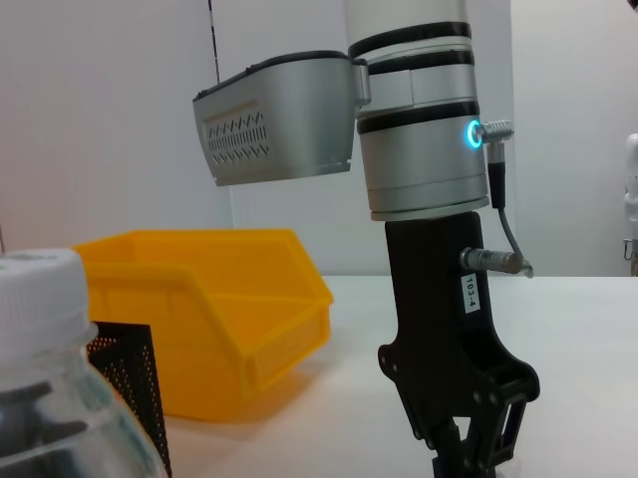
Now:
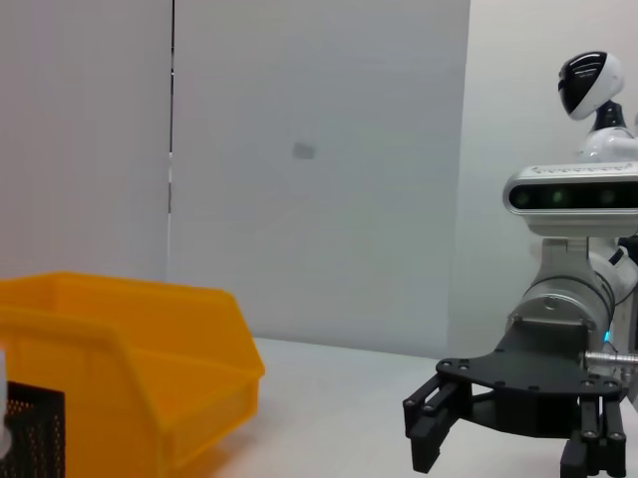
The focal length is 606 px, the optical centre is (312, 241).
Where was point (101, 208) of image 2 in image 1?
[164, 166]
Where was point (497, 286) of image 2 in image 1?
[573, 201]
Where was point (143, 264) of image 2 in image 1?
[210, 216]
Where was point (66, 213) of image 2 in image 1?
[132, 174]
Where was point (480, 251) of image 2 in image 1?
[552, 167]
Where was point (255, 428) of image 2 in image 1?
[332, 354]
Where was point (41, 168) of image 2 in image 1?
[103, 134]
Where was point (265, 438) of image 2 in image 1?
[342, 362]
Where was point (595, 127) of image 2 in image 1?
out of view
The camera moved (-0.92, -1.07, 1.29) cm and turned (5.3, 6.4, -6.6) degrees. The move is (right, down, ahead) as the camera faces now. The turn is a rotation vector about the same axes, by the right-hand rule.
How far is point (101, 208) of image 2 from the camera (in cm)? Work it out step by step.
In image 1: (164, 166)
Lens distortion: small
With the camera's turn undone = (164, 166) rotated by (-5.3, -6.4, 6.6) degrees = (98, 200)
Parallax in y = 200 - 208 = -8 px, too small to triangulate
Depth: about 72.5 cm
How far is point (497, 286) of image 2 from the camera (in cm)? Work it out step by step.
In image 1: (573, 201)
Lens distortion: small
With the camera's turn undone = (573, 201) rotated by (-5.3, -6.4, 6.6) degrees = (496, 283)
Parallax in y = 283 - 286 = -3 px, too small to triangulate
Depth: about 244.1 cm
